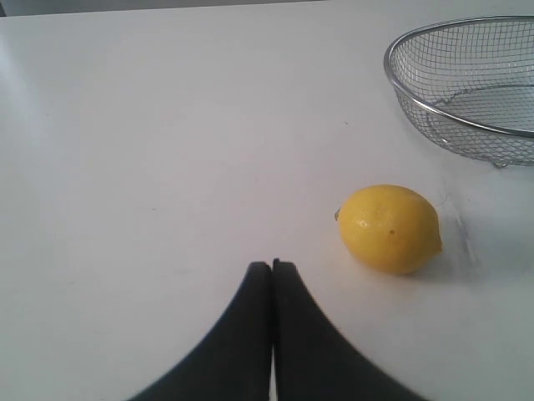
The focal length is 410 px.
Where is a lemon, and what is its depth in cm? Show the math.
Position in the image: (390, 228)
Edges: (343, 241), (437, 217)
Size in the image = √((437 - 343)² + (241 - 217)²) = 97 px
Real size ≈ 5.7 cm
Distance from the camera = focal length · real size / size in the image = 410 · 5.7 / 97 = 24.1 cm
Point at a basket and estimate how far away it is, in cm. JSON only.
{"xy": [467, 75], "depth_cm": 44.1}
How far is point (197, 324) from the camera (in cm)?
24.1
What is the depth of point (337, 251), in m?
0.28
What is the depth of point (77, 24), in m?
0.62
